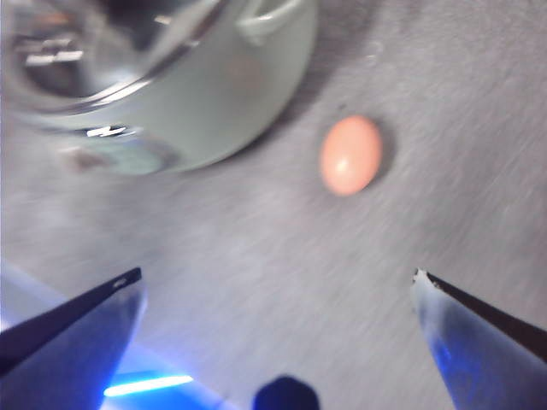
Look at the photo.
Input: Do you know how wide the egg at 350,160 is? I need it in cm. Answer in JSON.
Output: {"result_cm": 4.4}
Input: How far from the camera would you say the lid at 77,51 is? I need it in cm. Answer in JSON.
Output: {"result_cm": 35.4}
